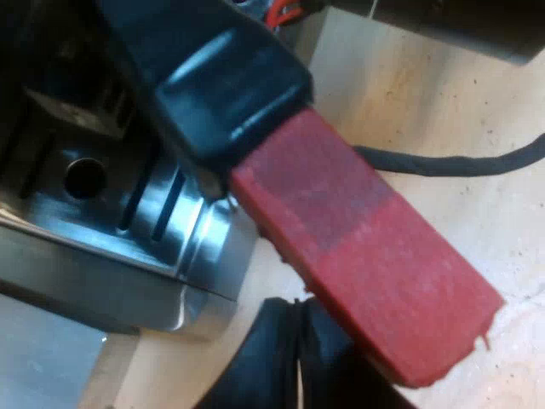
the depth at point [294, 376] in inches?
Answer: roughly 4.1 in
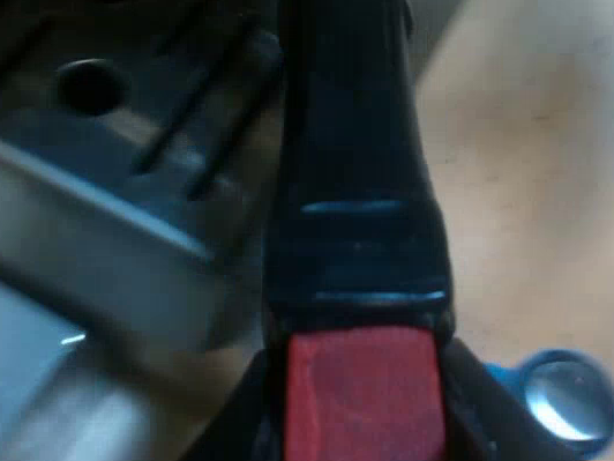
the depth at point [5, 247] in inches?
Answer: roughly 7.1 in
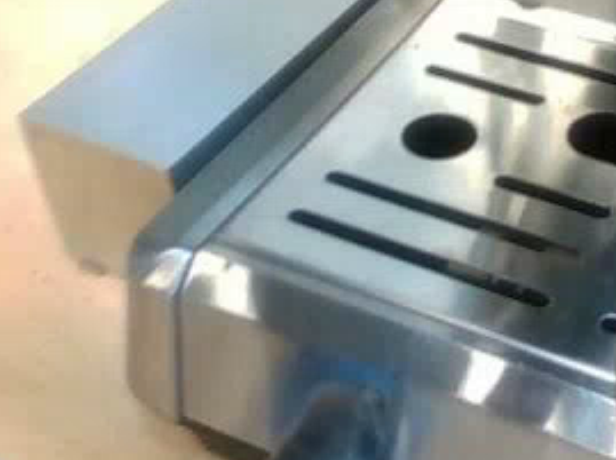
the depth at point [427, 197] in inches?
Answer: roughly 12.6 in
